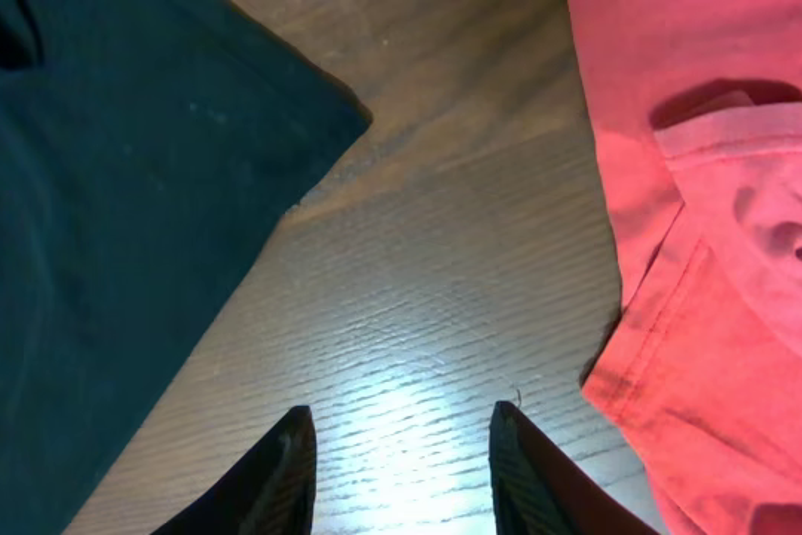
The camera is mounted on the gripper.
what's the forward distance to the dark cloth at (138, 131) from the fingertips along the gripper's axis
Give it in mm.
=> 169 mm
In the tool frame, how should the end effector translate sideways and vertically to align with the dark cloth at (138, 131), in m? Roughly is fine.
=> 0.13 m to the left and 0.03 m up
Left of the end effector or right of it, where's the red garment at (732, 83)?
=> Right
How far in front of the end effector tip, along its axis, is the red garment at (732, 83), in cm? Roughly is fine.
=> 12 cm
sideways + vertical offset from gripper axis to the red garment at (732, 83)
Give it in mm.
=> 126 mm to the right and 59 mm up
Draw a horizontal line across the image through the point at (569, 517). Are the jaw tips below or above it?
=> Above
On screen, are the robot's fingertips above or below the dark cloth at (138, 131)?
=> Below
